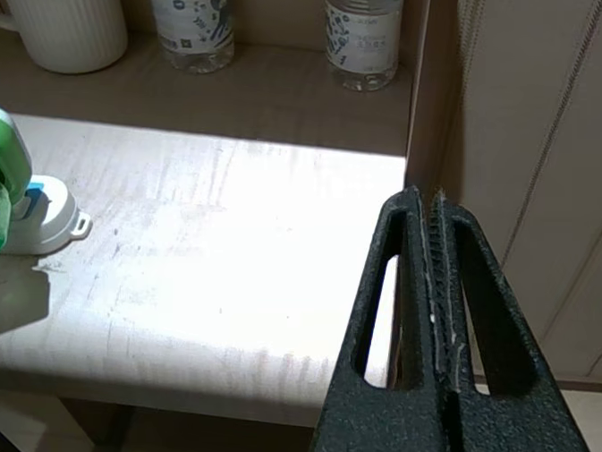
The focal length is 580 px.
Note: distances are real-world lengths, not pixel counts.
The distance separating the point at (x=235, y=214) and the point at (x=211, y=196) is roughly 27 millimetres.
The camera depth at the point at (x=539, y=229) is 562 millimetres.
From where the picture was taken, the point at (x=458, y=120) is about 449 millimetres away.
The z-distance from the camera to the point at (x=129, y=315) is 394 millimetres.
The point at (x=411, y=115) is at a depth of 479 millimetres.
